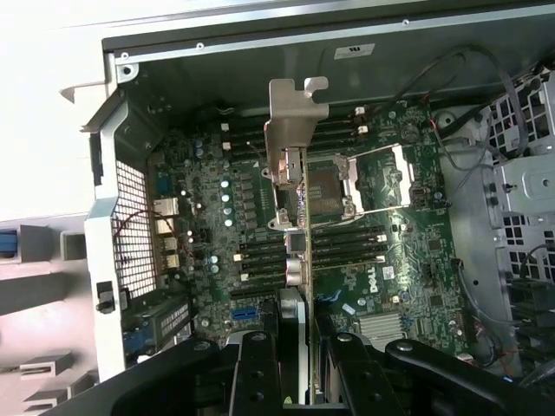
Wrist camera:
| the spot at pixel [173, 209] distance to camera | 33.4 cm |
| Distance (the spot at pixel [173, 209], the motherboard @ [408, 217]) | 24.3 cm |
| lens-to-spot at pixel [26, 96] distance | 39.2 cm |
